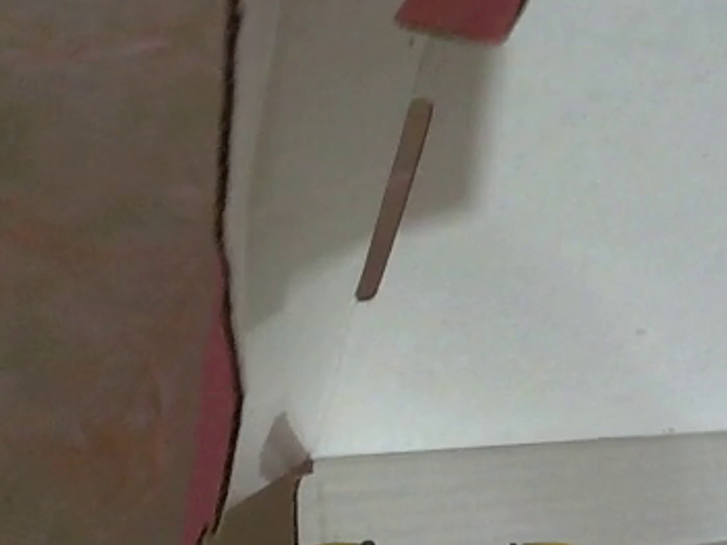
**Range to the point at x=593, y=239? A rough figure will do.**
Approximately 15 cm.

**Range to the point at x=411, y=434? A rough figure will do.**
Approximately 18 cm.

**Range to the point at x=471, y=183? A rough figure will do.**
Approximately 14 cm.

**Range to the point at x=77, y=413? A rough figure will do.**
Approximately 21 cm.

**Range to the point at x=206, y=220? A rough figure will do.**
Approximately 26 cm.

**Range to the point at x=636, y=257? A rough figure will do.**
Approximately 16 cm.

